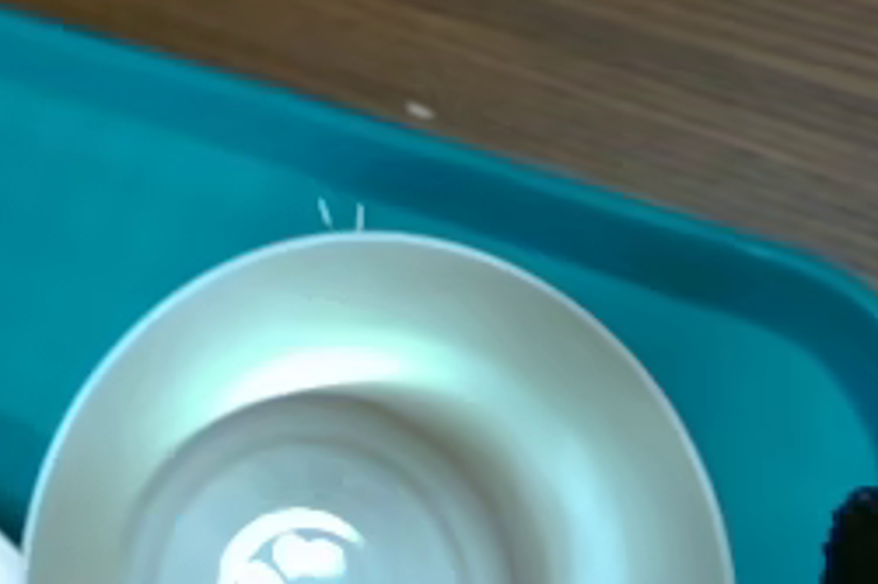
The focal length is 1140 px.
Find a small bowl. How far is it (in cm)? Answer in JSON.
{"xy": [376, 536], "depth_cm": 15.1}
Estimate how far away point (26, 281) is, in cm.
26.9
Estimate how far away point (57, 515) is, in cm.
19.8
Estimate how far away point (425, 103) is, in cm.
26.6
